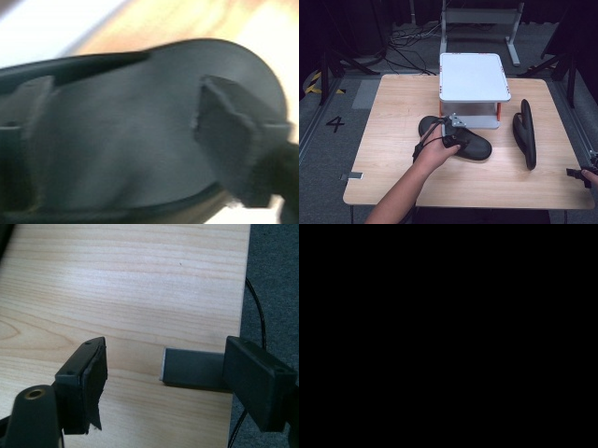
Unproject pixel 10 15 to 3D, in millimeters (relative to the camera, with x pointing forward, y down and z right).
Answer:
(198, -70, -100)

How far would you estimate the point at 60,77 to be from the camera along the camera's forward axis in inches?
7.14

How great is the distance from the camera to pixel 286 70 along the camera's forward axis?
0.216 metres

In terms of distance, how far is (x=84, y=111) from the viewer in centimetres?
18.1

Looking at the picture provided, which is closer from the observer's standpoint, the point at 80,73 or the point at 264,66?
the point at 80,73

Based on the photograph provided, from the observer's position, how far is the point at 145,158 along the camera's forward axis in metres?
0.174

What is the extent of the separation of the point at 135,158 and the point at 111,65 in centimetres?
6.5

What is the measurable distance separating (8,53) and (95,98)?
0.067m

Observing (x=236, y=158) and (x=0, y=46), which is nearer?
(x=236, y=158)

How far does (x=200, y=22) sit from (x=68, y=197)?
157 mm

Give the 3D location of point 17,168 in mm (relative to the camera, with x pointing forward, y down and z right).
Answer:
(73, 15, -35)

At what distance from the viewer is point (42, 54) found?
189mm

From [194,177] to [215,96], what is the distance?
82 millimetres

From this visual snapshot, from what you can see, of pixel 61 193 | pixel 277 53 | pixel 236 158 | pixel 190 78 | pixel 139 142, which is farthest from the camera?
pixel 277 53

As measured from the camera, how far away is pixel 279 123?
8.2cm

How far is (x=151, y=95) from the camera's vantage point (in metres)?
0.192

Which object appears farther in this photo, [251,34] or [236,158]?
[251,34]

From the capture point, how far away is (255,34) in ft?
0.744

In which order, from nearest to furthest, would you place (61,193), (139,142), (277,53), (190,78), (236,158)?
(236,158) < (61,193) < (139,142) < (190,78) < (277,53)

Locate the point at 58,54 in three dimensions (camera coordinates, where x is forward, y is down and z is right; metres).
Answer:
(0.191, -0.039, -0.061)

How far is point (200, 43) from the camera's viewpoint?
0.212 metres

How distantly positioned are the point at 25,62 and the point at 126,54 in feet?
0.223
